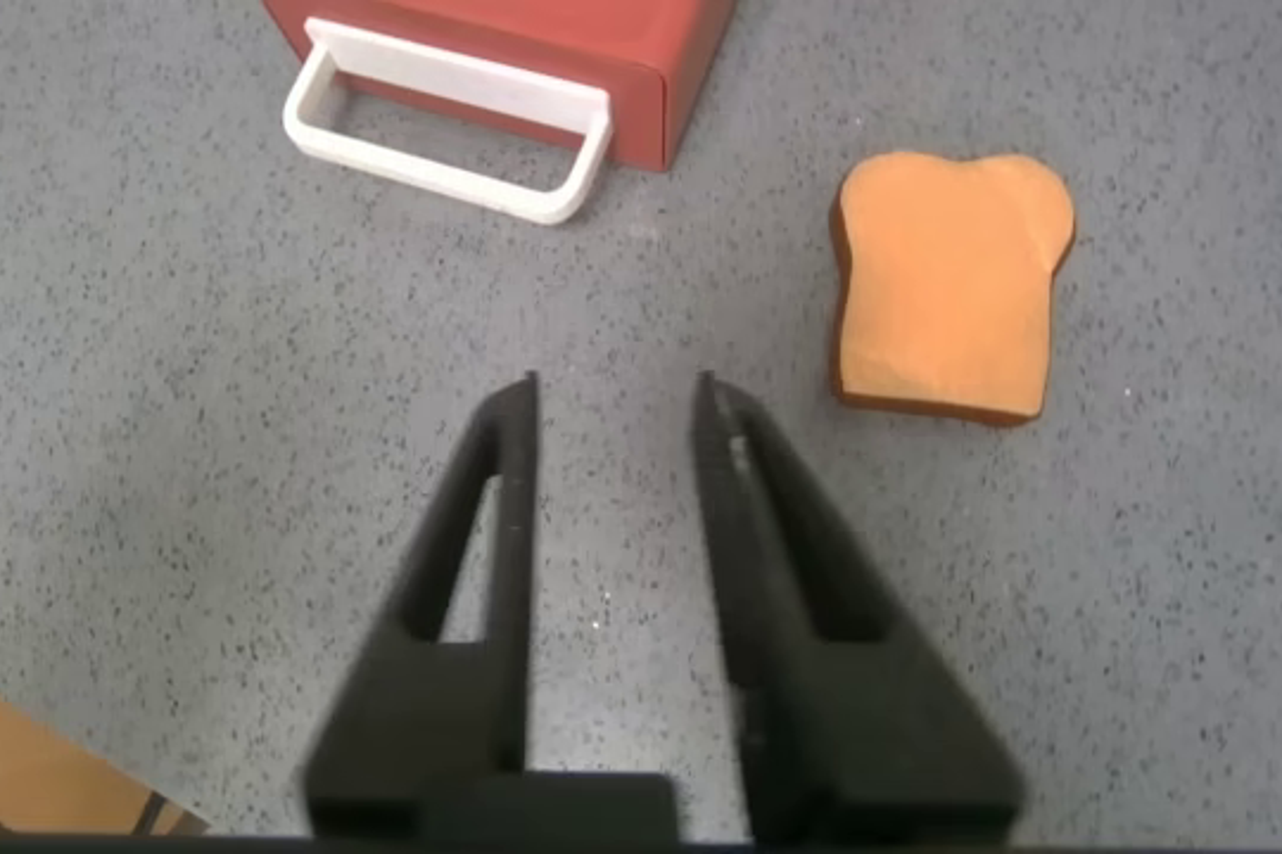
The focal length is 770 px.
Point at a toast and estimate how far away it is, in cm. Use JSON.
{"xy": [950, 283], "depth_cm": 31.9}
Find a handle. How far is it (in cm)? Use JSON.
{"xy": [445, 119], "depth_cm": 39.4}
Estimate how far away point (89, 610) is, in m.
0.359
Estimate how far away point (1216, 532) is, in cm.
30.5
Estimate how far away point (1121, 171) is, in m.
0.343
